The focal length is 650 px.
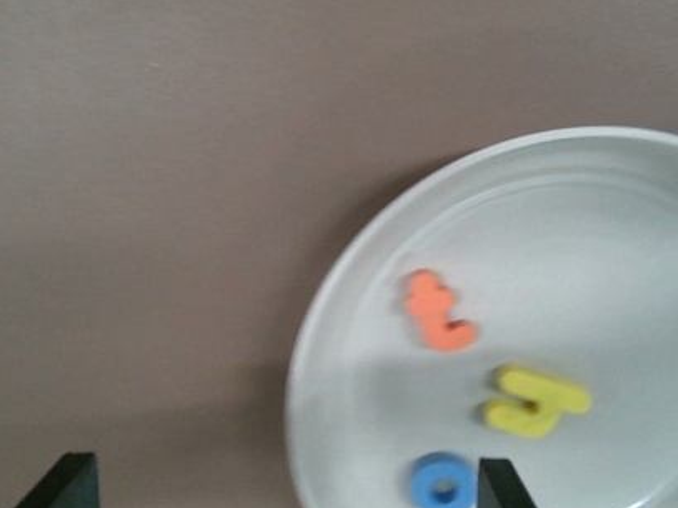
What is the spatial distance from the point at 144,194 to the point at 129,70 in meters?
0.044

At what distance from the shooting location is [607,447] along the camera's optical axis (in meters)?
0.249

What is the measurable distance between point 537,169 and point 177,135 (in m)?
0.126

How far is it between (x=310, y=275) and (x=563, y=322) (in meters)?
0.095

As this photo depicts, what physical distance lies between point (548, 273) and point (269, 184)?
0.350 ft

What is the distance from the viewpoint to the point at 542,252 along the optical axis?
0.233 m

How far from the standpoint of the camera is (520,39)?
221 mm

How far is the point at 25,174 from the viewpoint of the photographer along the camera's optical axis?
9.16 inches

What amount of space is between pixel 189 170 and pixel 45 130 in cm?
5.3

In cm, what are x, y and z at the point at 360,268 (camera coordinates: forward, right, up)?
(22.2, 0.7, -0.5)

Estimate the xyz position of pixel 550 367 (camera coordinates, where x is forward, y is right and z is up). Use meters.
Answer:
(0.243, 0.079, -0.042)

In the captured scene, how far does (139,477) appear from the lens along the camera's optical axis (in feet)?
0.847

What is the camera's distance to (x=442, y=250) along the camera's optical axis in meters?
0.232

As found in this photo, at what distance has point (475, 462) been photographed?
0.827 feet

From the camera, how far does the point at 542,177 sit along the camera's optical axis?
0.221 m

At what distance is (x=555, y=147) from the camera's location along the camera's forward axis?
211 mm

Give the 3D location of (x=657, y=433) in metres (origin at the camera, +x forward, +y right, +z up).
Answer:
(0.248, 0.122, -0.069)

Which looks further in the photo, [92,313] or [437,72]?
[92,313]

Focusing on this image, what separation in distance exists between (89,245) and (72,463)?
114mm
